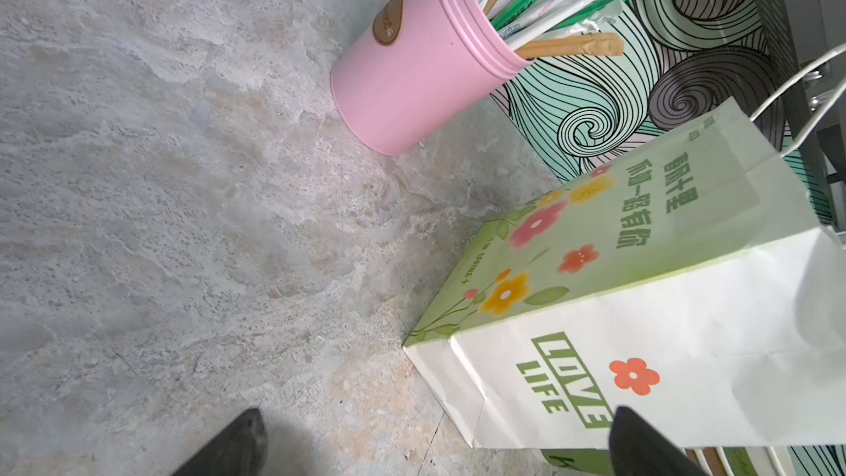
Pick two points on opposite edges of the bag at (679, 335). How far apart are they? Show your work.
Real span: about 27.5 cm
Opposite edges: (468, 442), (844, 252)
Span in the image = sqrt((844 - 468)^2 + (442 - 252)^2) = 421 px
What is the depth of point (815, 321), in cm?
16.0
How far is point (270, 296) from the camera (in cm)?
23.9
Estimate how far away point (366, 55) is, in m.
0.30
